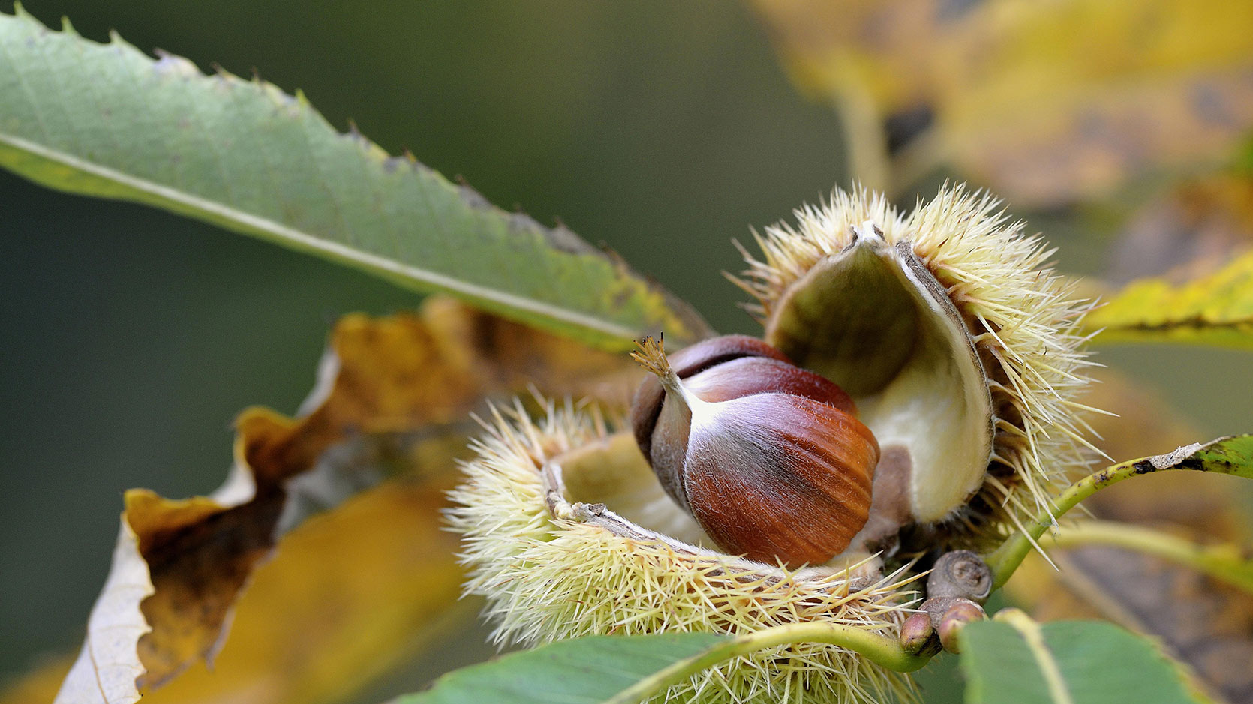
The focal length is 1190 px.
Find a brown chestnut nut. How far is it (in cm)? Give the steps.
Location: (755, 448)
Opposite edges: (634, 353), (859, 529)
Size in pixels = √((859 - 634)² + (529 - 353)²) = 286 px
Real size ≈ 3.1 cm
Depth = focal length × real size / size in pixels = 1190 × 3.1 / 286 = 12.9 cm
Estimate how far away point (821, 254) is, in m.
0.134
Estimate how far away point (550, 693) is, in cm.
10.0
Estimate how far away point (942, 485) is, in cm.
13.4
